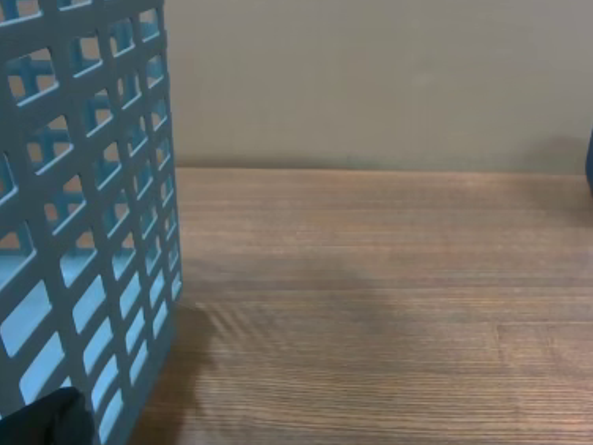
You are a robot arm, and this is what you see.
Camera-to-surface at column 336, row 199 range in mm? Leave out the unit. 560
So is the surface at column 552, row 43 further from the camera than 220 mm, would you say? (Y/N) Y.
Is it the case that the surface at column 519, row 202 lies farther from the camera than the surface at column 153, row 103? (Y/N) Y.
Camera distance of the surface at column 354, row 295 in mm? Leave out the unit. 408
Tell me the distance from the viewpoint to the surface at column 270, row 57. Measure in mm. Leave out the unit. 596
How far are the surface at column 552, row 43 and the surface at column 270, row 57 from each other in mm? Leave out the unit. 315
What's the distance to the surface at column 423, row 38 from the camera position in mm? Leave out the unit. 558
